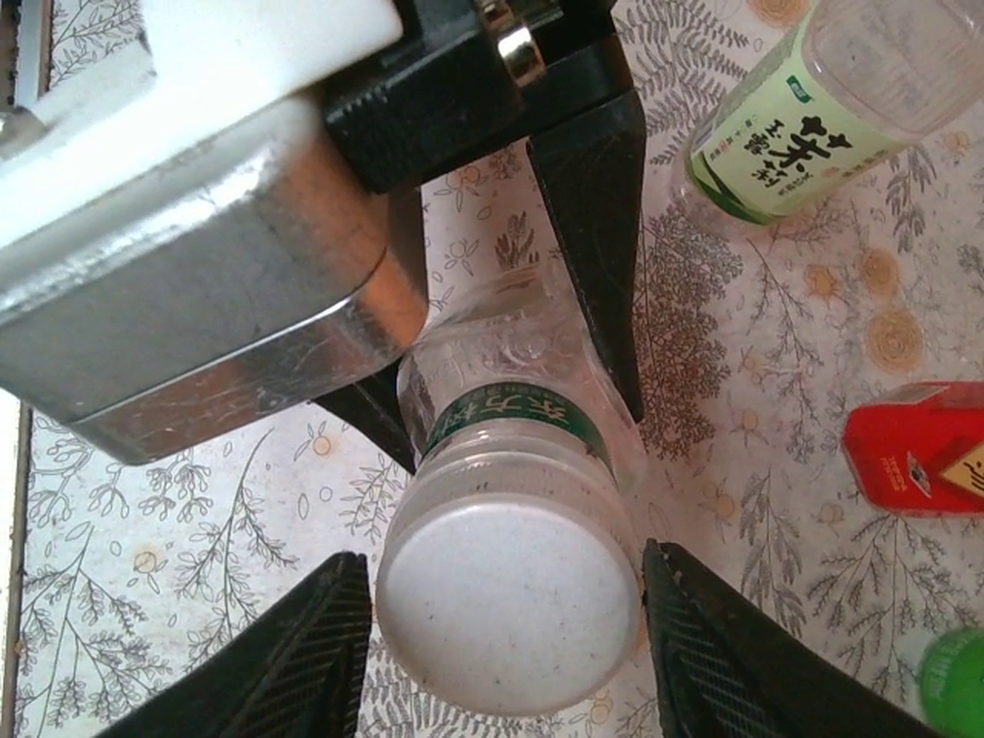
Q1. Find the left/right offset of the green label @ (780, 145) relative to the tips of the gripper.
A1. Right: 4.5 inches

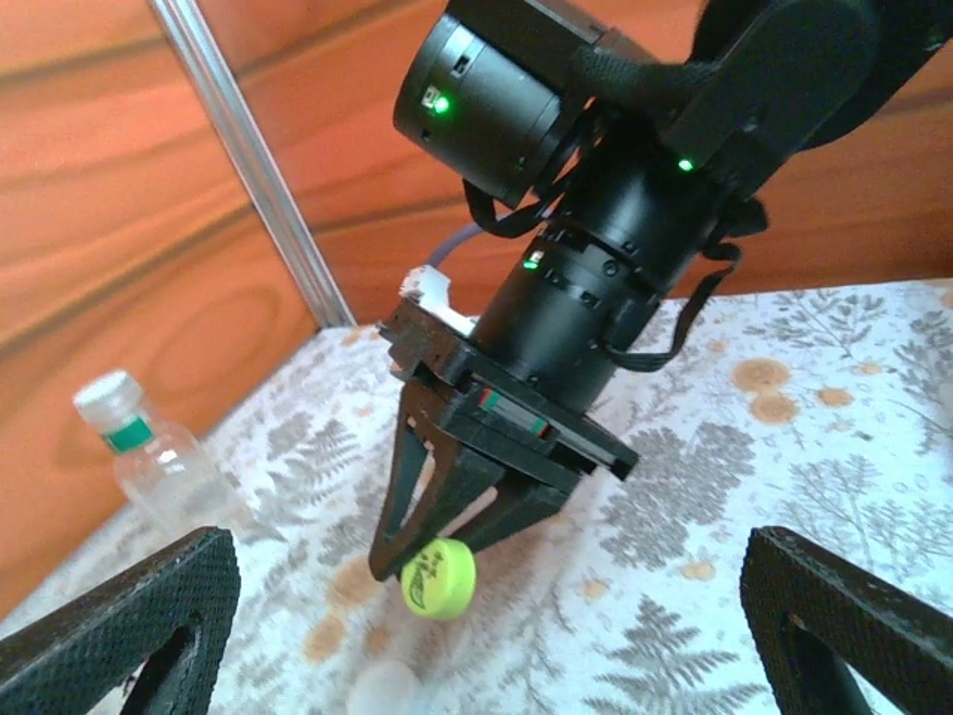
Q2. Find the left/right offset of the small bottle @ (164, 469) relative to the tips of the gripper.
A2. Left: 9.1 inches

